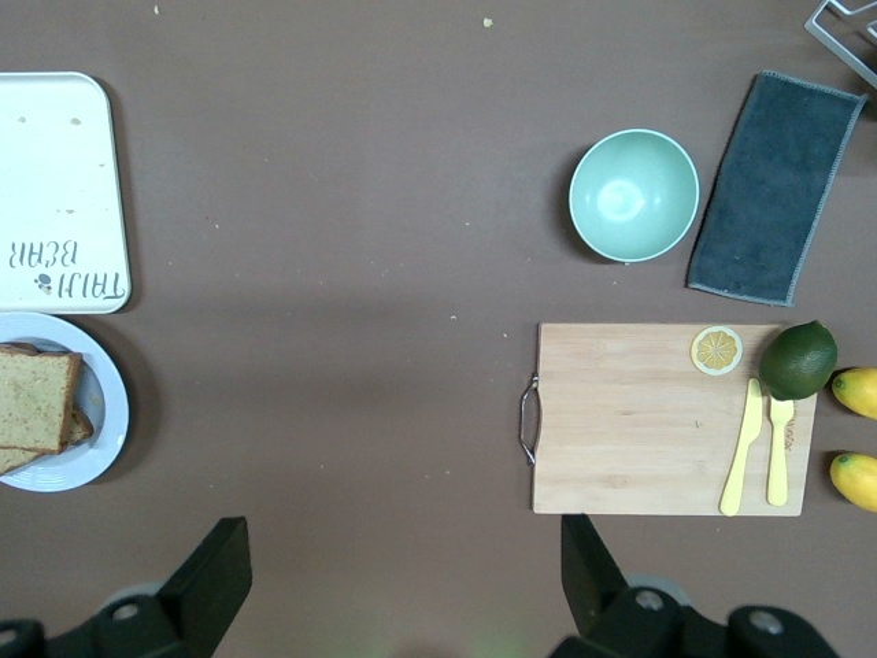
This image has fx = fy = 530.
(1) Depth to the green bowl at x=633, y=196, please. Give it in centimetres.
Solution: 58.2 cm.
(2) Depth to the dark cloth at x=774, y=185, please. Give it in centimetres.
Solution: 58.2 cm.
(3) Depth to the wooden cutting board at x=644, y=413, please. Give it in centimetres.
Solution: 62.4 cm.
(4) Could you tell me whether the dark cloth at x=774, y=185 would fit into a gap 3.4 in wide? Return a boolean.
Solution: False
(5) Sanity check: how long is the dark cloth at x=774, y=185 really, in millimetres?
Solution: Roughly 238 mm.
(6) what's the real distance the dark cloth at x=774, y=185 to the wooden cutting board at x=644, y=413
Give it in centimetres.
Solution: roughly 29.2 cm
